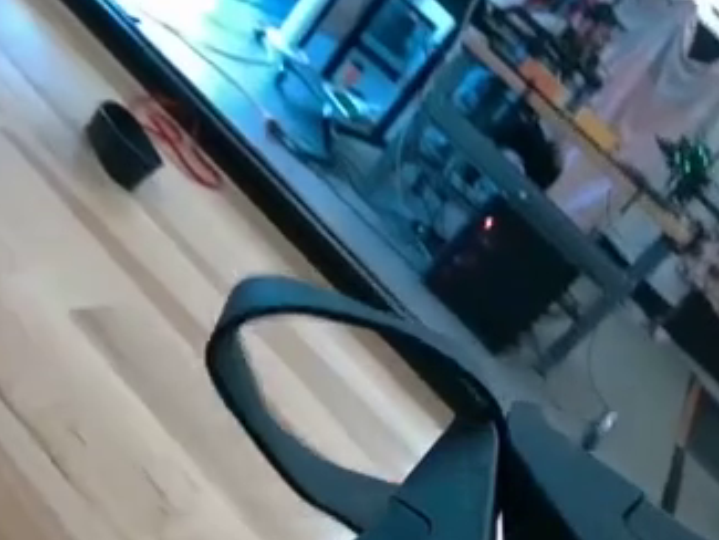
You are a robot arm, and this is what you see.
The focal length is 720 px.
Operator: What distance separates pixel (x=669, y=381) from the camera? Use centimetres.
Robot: I'd say 313.0 cm.
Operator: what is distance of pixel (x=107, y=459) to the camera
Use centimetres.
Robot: Maybe 24.8 cm.
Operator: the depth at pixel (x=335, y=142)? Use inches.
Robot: Maybe 141.5 in.
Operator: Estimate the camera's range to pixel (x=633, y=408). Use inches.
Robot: Roughly 123.2 in from the viewpoint.
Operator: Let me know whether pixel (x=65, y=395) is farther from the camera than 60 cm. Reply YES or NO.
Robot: NO
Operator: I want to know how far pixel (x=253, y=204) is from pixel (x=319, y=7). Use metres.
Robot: roughly 3.912 m
